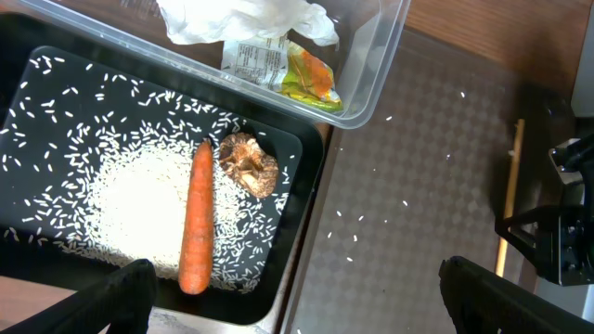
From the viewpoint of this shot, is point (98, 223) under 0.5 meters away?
yes
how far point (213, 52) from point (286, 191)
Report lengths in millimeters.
approx 148 millimeters
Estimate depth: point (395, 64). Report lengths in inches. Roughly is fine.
It's 13 inches away.
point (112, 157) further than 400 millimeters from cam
no
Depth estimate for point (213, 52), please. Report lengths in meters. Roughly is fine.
Point (213, 52) sits about 0.28 meters away.
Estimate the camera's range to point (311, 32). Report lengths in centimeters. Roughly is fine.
Depth: 27 centimeters.
